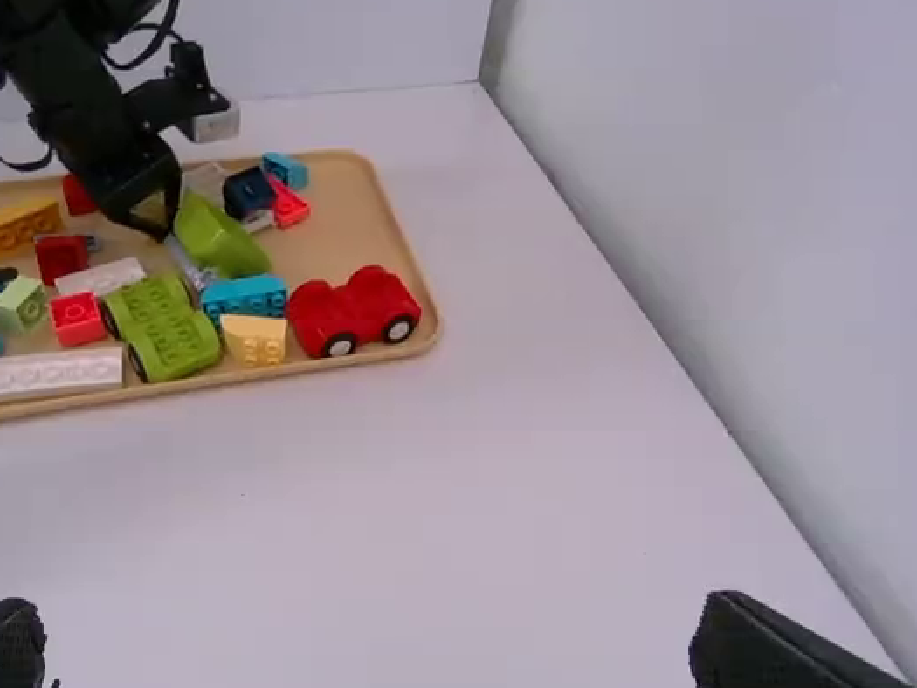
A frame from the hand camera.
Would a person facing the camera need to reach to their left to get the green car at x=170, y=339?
no
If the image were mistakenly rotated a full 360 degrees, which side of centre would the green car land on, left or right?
left
